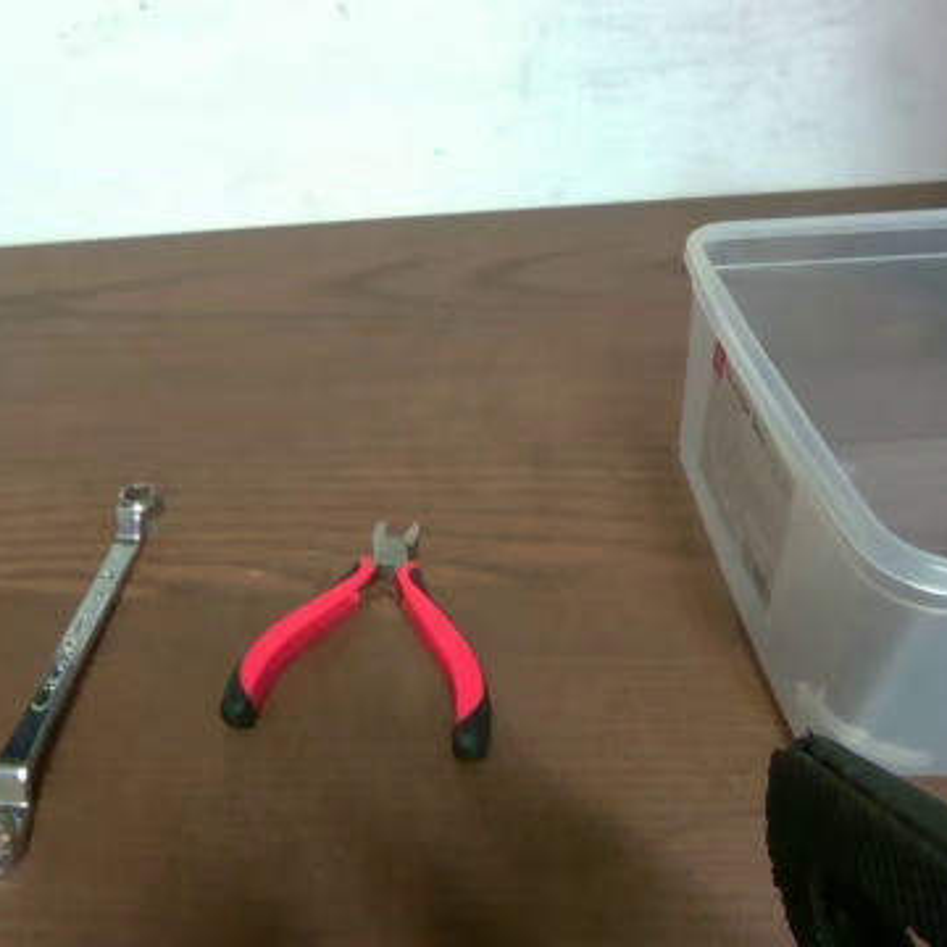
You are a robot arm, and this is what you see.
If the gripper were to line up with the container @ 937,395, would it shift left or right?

Right

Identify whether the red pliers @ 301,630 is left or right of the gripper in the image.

Left

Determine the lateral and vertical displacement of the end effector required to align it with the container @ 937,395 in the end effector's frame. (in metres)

0.248 meters to the right, 0.056 meters down

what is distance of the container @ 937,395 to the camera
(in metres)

Roughly 0.360 meters

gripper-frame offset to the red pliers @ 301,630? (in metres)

0.019 meters to the left, 0.108 meters down, 0.174 meters forward

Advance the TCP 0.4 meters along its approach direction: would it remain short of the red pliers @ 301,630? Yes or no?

No

